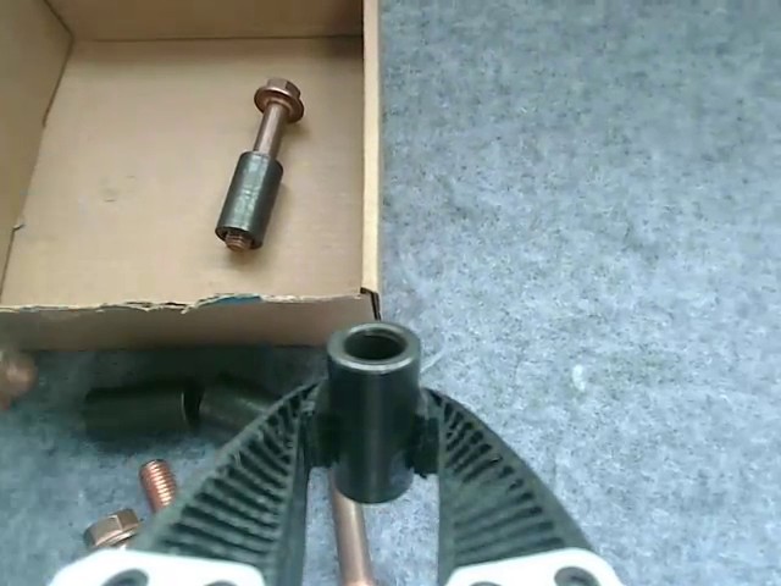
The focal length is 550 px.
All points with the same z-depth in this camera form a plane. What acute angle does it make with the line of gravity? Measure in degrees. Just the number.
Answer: 69
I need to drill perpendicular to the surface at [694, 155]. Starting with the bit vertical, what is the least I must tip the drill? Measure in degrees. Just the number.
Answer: 0
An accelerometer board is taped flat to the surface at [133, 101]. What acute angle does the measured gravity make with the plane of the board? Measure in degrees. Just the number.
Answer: 89
